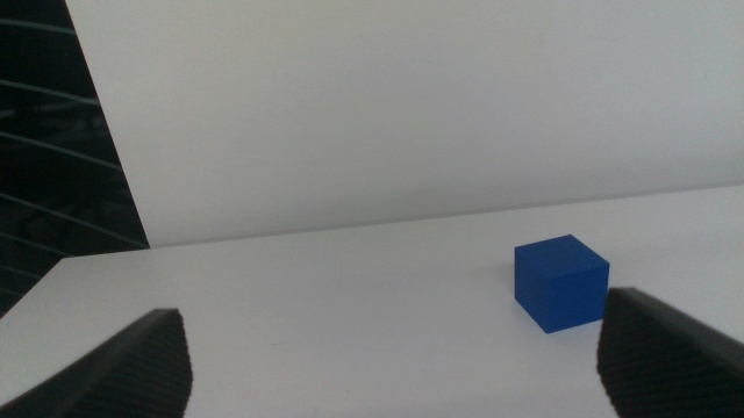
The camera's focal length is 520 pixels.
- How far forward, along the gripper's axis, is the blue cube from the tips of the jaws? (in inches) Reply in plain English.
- 9.5 inches or so.
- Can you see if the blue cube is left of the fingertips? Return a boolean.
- false
